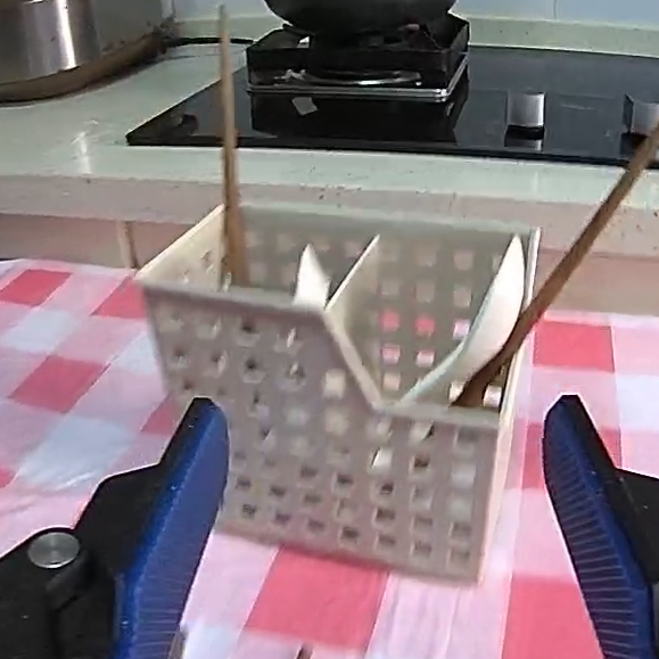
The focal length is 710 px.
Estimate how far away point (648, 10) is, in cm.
94.6
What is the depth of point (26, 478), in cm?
35.6
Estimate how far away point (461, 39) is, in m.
0.76
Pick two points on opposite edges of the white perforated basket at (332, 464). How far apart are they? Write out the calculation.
Real size ≈ 15.9 cm
Edge pixels: (313, 550), (342, 213)
Size in the image = √((342 - 313)² + (550 - 213)²) = 338 px
